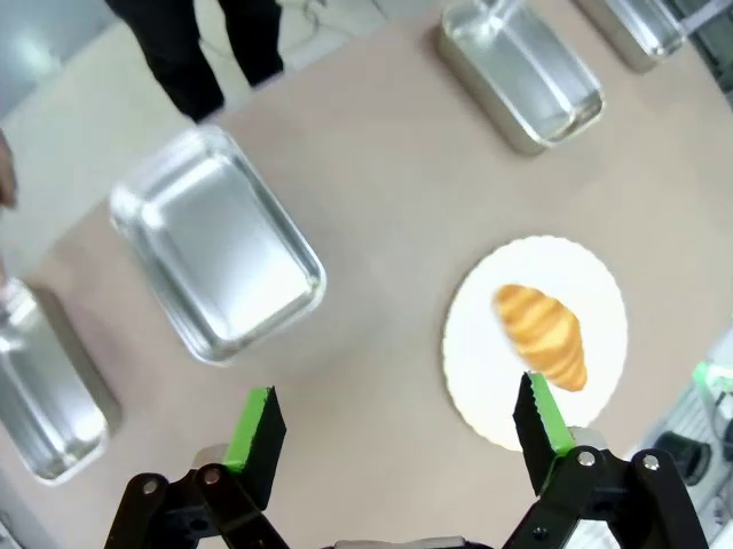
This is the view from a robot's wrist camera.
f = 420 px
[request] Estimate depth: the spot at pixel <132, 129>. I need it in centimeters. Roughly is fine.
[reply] 122 centimeters
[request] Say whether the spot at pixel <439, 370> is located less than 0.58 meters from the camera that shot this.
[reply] yes
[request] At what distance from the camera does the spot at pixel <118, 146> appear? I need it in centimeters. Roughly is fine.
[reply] 121 centimeters
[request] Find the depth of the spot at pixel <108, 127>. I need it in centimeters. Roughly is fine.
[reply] 121 centimeters
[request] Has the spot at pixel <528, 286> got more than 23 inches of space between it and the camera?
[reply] no
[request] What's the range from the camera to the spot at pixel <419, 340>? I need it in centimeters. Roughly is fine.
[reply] 39 centimeters
